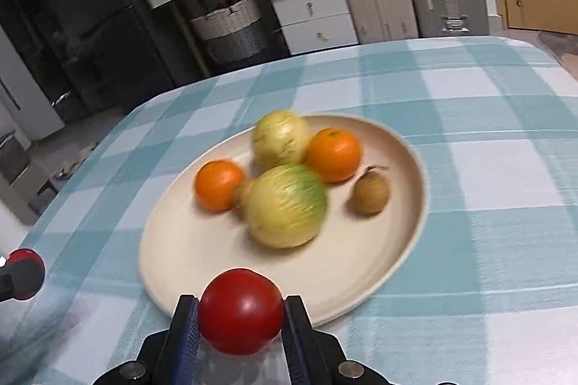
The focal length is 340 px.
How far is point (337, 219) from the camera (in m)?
0.222
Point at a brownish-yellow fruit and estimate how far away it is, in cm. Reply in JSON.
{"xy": [371, 194], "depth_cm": 20.0}
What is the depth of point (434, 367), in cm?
13.5
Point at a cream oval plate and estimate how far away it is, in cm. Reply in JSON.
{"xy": [188, 245], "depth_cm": 25.8}
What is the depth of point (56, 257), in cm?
34.7
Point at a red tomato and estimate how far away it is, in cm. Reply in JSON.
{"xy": [240, 307], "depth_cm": 11.1}
